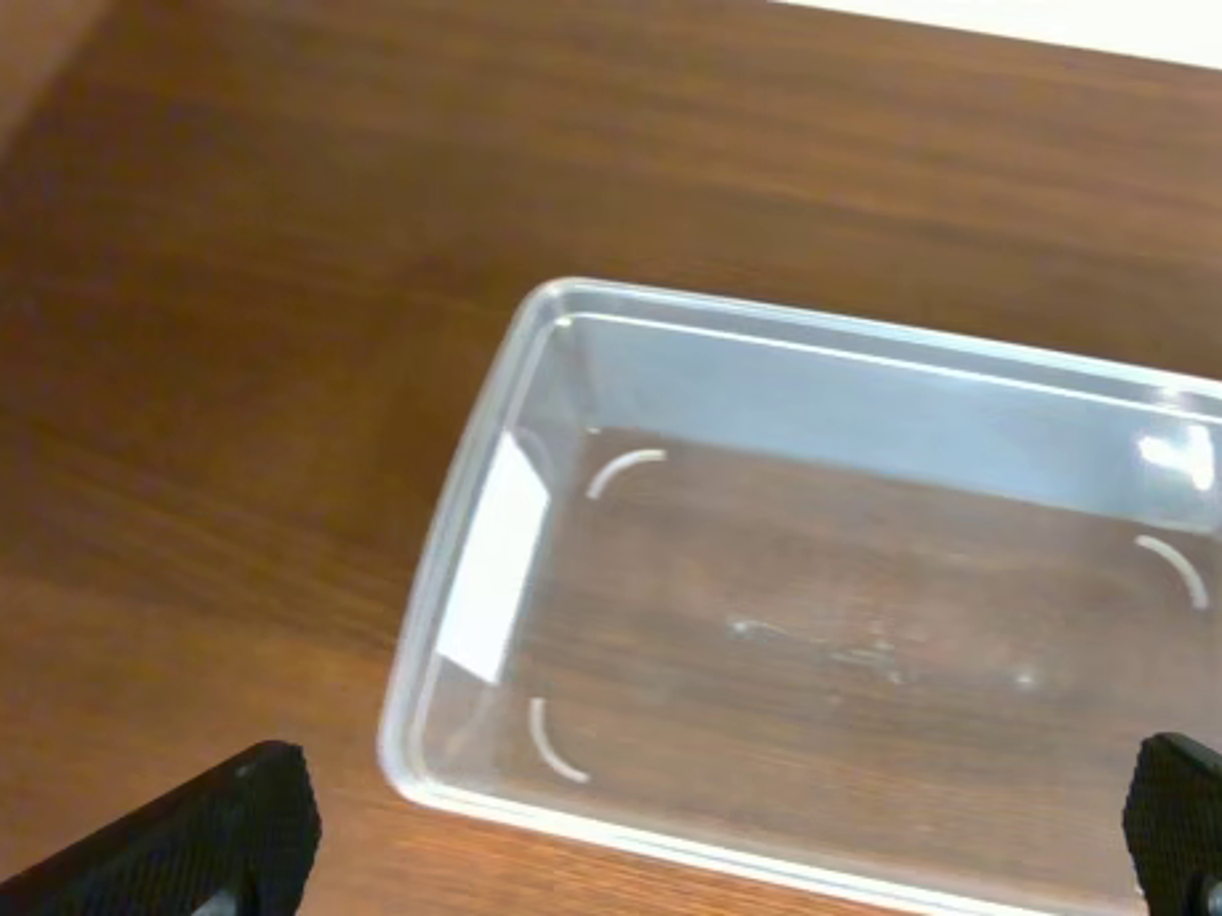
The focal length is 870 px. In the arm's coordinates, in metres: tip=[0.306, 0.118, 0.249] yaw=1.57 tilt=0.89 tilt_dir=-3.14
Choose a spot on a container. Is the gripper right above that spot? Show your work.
Container: at (850, 560)
Spot straight below the gripper: (728, 852)
Offset right in the image ≈ 0.053 m
Offset up in the image ≈ 0.119 m
Image right, in the arm's axes = (cos(yaw), sin(yaw)) = (cos(1.57), sin(1.57)) = (0.001, 1.000)
Image up, in the arm's axes = (-sin(yaw), cos(yaw)) = (-1.000, 0.001)
Move = offset right × image right + offset up × image up = 0.053 × (0.001, 1.000) + 0.119 × (-1.000, 0.001) = (-0.119, 0.053) m
Goal = tip + move = (0.306, 0.118) + (-0.119, 0.053) = (0.187, 0.171) m
Length of the move = √((-0.119)² + 0.053²) = 0.130 m
Lined up (within 0.02 m)? 0.130 ≥ 0.02, so no
